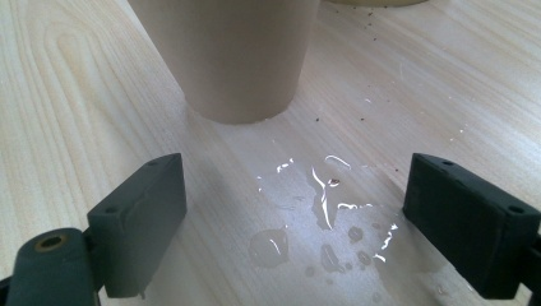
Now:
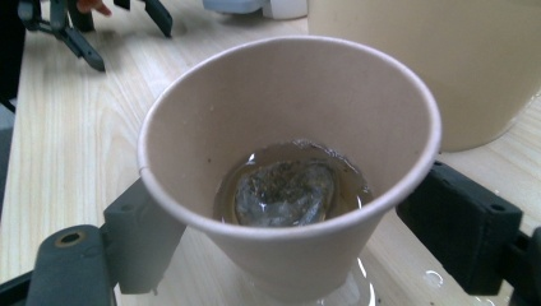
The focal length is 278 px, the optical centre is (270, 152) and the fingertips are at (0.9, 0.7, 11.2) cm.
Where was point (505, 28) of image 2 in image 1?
out of view
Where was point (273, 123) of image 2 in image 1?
out of view
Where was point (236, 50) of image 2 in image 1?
out of view
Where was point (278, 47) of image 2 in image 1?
out of view
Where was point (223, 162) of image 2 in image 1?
out of view
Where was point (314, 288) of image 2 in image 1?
[264, 99]
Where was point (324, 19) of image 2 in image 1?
out of view
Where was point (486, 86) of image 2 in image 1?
out of view
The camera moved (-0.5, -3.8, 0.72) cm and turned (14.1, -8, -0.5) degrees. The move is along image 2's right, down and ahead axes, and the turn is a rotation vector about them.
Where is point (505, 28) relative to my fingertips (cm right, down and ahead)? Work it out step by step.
Match in image 1: out of view, so can't triangulate
Depth ≈ 10.2 cm
Right of the camera = (x - centre x) · depth / focal length = (505 - 270) · 10.2 / 278 = 8.6 cm
Down from the camera = (y - centre y) · depth / focal length = (28 - 152) · 10.2 / 278 = -4.5 cm
Offset = (right, down, depth) - fingertips = (8.6, -4.5, 10.2) - (0.9, 0.7, 11.2) = (7.7, -5.2, -1.0) cm
If I closed now, would that point be between the fingertips? no
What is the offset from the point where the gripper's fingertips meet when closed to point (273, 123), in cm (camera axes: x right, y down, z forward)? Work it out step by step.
Match in image 1: out of view, so can't triangulate
Depth ≈ 9.9 cm
Right of the camera = (x - centre x) · depth / focal length = (273 - 270) · 9.9 / 278 = 0.1 cm
Down from the camera = (y - centre y) · depth / focal length = (123 - 152) · 9.9 / 278 = -1.0 cm
Offset = (right, down, depth) - fingertips = (0.1, -1.0, 9.9) - (0.9, 0.7, 11.2) = (-0.8, -1.7, -1.3) cm
If I closed now, would that point be between the fingertips? no
